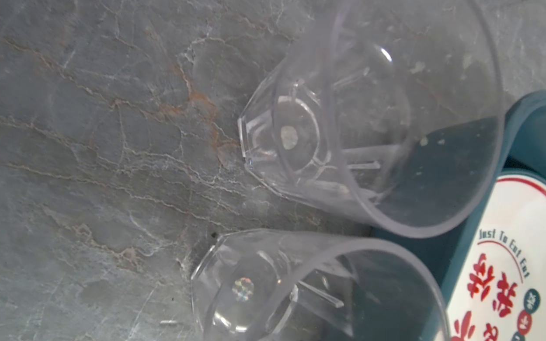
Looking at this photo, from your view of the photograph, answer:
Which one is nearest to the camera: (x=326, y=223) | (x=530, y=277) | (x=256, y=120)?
(x=256, y=120)

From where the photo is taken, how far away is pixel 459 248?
137 millimetres

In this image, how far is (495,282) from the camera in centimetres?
22.8

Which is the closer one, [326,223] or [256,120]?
[256,120]

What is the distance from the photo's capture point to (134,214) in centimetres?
14.0

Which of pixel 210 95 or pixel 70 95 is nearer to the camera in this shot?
pixel 70 95

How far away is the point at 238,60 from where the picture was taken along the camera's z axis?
6.63 inches

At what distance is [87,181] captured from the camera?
131 millimetres

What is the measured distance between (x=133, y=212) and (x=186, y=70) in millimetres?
74

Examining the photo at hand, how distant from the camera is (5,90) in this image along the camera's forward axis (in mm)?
117

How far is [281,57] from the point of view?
18.2cm

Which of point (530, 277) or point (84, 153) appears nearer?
point (84, 153)

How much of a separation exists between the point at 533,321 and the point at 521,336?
0.017 m

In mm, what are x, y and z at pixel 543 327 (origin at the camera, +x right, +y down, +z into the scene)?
(211, 116, 247)

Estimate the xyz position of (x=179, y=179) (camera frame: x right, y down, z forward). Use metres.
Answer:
(-0.050, 0.005, 0.151)

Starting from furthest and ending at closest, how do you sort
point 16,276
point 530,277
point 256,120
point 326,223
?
point 530,277 > point 326,223 > point 256,120 > point 16,276

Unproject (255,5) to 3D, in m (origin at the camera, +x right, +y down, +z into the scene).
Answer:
(-0.011, -0.089, 0.175)

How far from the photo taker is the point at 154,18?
14.8 cm

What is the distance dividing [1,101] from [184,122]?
7.8 cm

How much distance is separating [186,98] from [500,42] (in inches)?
11.31

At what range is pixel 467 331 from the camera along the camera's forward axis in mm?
213

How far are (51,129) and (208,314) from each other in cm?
11.6
